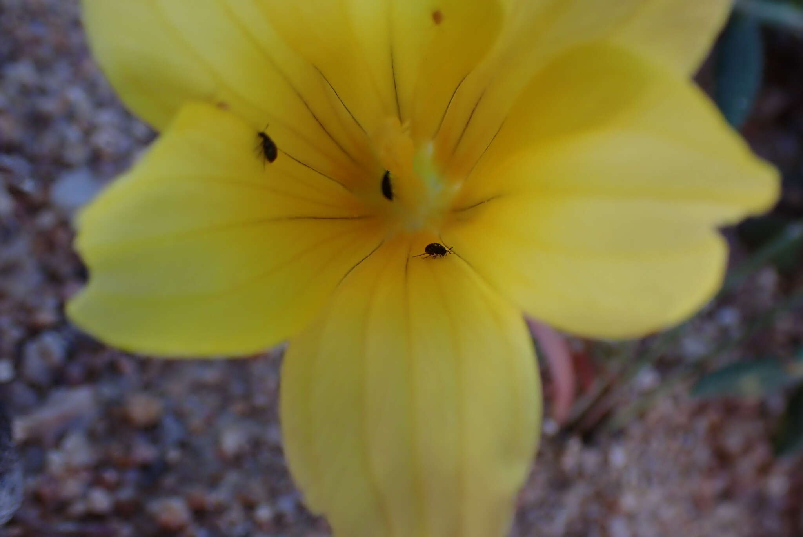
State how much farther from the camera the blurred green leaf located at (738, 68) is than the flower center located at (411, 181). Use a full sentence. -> In this image, the blurred green leaf located at (738, 68) is behind the flower center located at (411, 181) by roughly 1.3 inches.
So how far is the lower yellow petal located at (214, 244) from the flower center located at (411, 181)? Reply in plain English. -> Straight-line distance, the lower yellow petal located at (214, 244) to the flower center located at (411, 181): 0.8 inches.
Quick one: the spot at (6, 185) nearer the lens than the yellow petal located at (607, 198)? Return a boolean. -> False
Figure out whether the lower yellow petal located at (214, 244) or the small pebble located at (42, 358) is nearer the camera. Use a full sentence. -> Of the two, the small pebble located at (42, 358) and the lower yellow petal located at (214, 244), the one nearest the camera is the lower yellow petal.
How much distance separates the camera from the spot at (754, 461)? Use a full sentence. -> The camera sees the spot at (754, 461) at a depth of 5.5 inches.
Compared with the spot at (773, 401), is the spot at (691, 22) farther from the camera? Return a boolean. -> False
